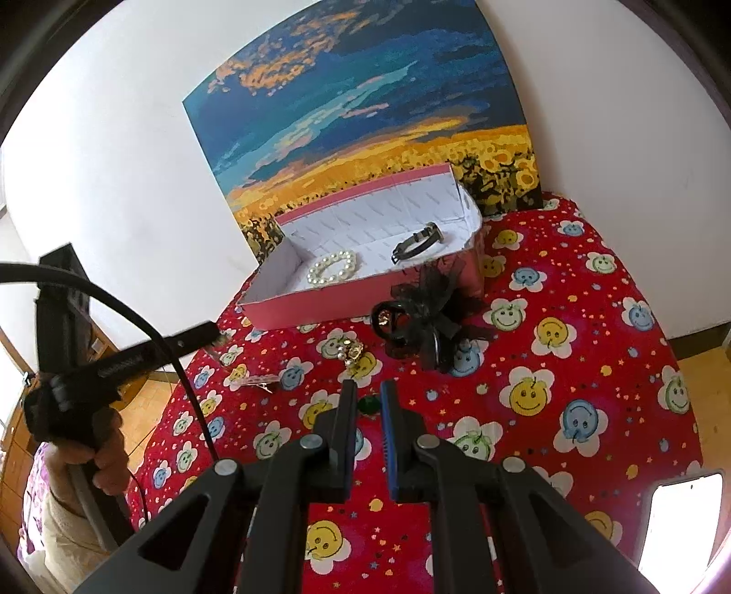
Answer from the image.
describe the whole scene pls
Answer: A wrist or hand-held camera looks over a table with a red cloth covered in smiley-face flowers. An open box and several small accessories sit on it, with a sunflower field picture against the white wall behind. On the left, a hand is holding another black device, and a bright screen shows at the lower right.
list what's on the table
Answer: An open box with a pearl bracelet and a dark strap in it, a black ribbon hair accessory, a clip, a small shiny ornament and a small dark green item.
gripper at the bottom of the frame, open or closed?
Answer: Slightly open, nearly closed
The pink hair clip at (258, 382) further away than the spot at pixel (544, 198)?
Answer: no
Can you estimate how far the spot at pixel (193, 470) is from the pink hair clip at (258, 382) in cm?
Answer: 12.7 centimeters
